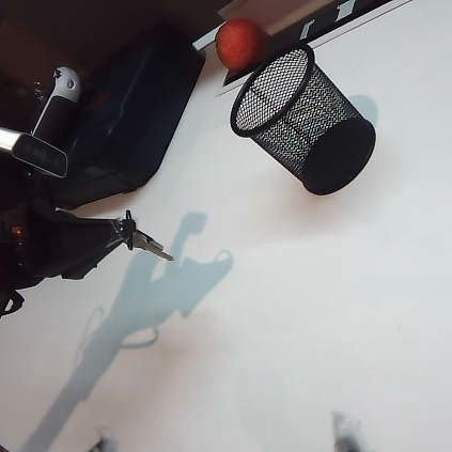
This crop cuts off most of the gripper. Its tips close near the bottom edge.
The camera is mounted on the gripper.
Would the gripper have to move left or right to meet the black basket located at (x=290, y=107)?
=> right
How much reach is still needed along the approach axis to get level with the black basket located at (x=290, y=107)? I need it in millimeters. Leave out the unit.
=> 315
